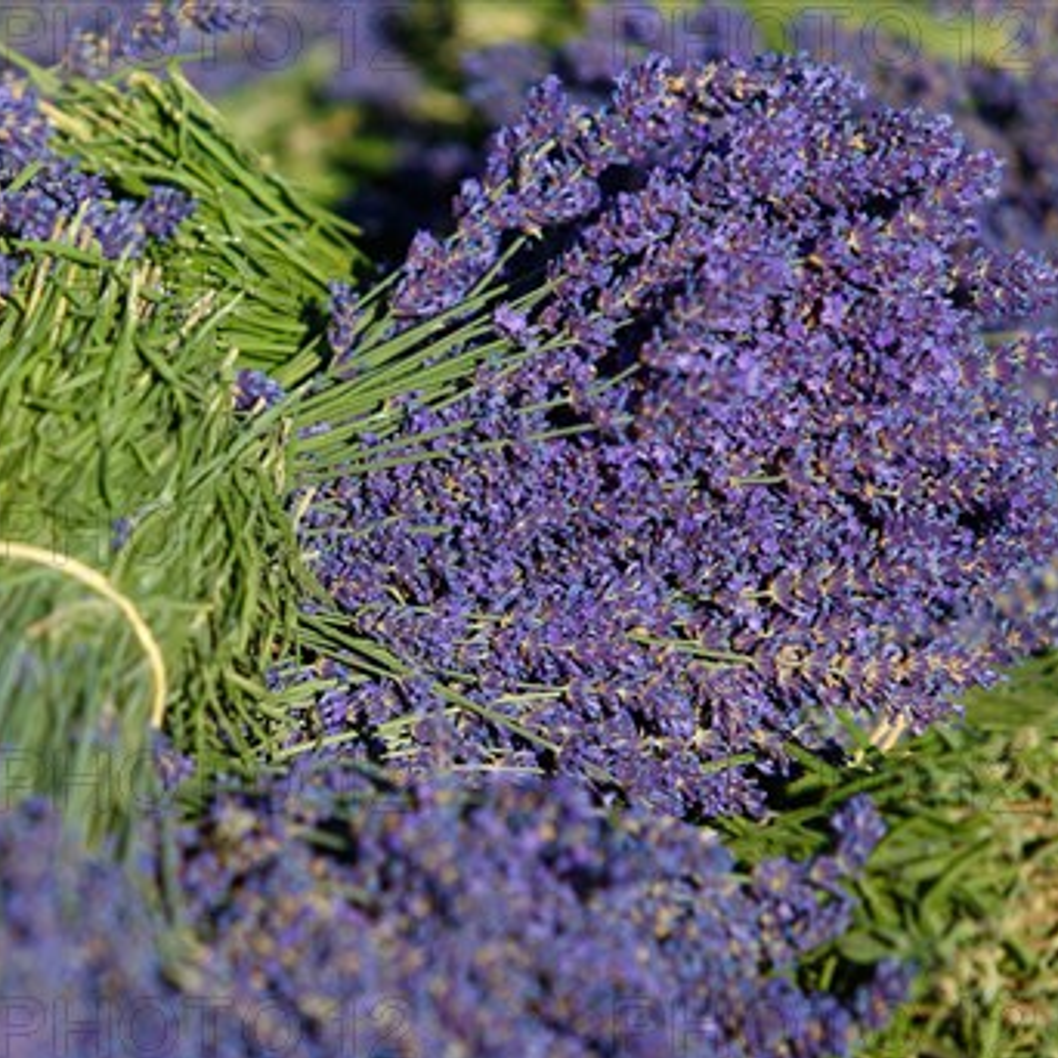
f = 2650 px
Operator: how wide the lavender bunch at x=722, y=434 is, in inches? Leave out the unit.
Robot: 10.6
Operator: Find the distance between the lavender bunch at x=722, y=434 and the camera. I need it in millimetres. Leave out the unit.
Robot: 818
